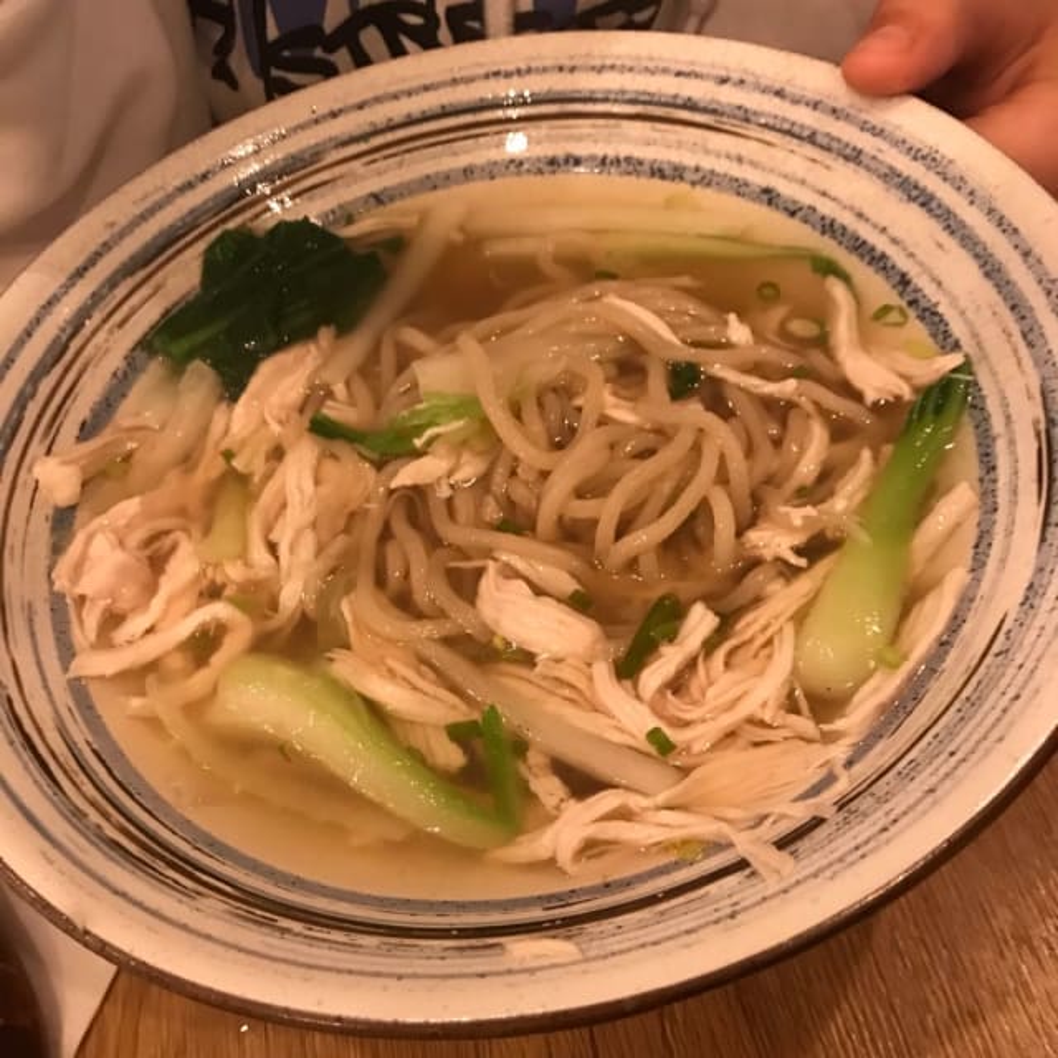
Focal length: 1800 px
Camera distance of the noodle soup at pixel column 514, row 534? 16.0 inches
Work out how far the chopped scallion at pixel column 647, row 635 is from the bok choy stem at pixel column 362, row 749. 2.5 inches
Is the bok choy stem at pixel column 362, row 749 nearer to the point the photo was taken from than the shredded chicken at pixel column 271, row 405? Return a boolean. true
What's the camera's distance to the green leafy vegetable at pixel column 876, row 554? 14.9 inches
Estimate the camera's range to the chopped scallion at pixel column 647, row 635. 14.8 inches
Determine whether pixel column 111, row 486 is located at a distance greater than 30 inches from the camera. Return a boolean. false
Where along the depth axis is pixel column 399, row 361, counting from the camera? 17.6 inches
